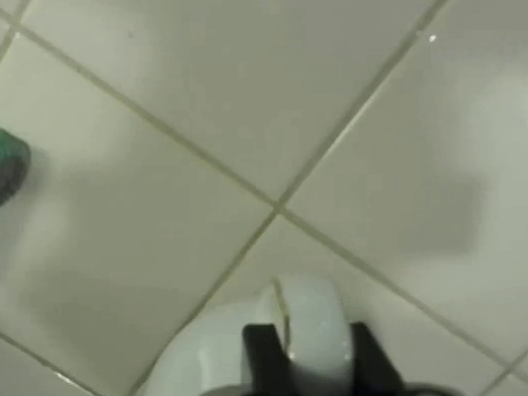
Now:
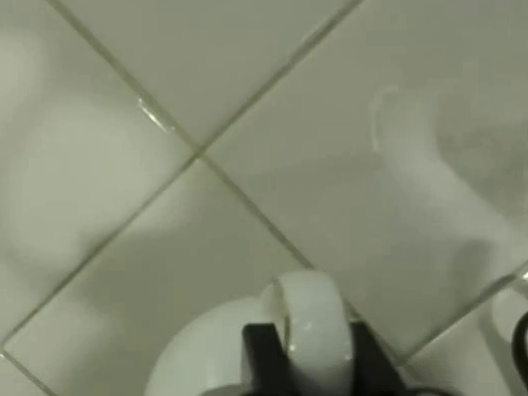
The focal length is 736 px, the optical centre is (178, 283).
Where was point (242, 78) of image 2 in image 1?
out of view
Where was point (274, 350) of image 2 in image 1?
on the gripper
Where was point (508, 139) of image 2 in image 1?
out of view
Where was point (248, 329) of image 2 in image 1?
on the gripper
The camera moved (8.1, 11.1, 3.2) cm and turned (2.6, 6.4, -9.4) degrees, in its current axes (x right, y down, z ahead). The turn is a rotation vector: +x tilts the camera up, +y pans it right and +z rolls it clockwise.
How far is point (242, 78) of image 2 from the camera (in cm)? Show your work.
Match in image 1: out of view, so can't triangulate
Depth by eye ≈ 25.2 cm
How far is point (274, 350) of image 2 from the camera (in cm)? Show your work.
Match in image 1: it moves with the camera, so can't triangulate
Depth by eye ≈ 15.3 cm
